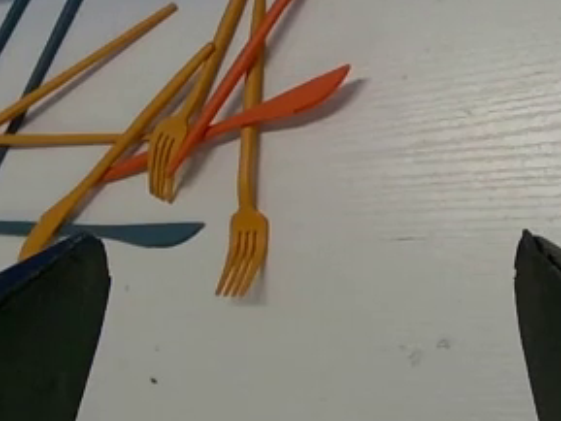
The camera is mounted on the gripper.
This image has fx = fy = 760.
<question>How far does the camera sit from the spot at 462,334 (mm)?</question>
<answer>Roughly 344 millimeters from the viewpoint.</answer>
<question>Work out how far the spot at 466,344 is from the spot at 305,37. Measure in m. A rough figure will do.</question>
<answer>The distance is about 0.18 meters.</answer>
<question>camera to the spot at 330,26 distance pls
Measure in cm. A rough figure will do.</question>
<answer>It's roughly 40 centimeters from the lens.</answer>
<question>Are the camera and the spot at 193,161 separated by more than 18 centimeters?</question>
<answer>Yes</answer>
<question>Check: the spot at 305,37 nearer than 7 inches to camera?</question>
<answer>No</answer>
